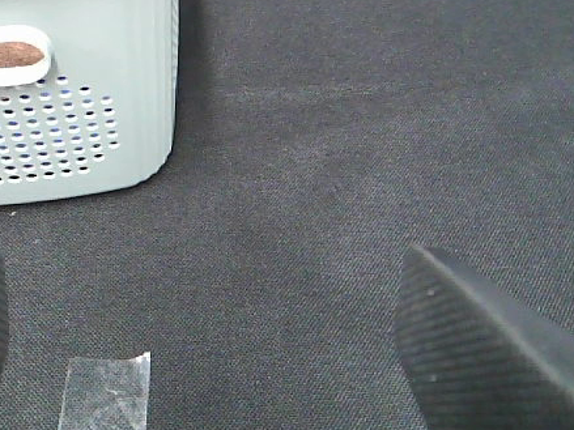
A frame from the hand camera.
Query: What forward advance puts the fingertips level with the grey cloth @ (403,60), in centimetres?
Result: 38.6cm
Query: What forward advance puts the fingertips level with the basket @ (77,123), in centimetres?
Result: 23.0cm
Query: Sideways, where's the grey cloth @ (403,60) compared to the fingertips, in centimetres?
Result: right: 16.3cm
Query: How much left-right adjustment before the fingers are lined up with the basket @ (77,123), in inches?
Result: left: 2.5in
